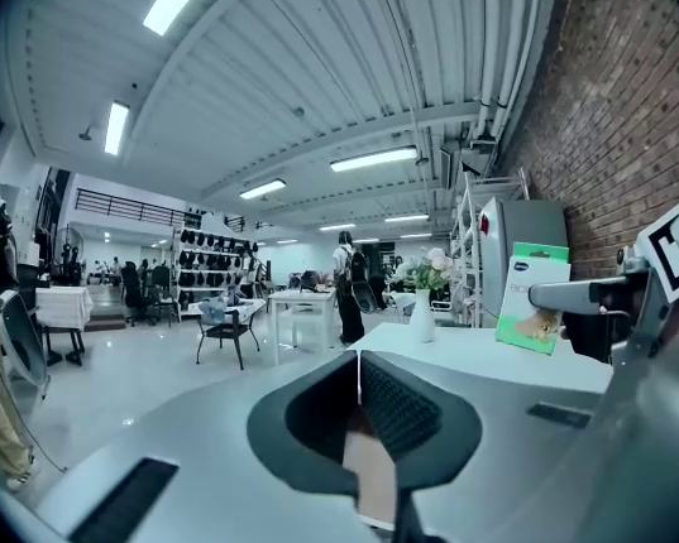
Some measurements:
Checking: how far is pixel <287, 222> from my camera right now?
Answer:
191.2 inches
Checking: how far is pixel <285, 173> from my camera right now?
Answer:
130.3 inches
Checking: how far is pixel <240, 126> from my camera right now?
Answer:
79.3 inches
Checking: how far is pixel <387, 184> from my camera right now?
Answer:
145.8 inches
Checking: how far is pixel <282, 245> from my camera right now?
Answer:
202.0 inches
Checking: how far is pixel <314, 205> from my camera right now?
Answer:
176.4 inches
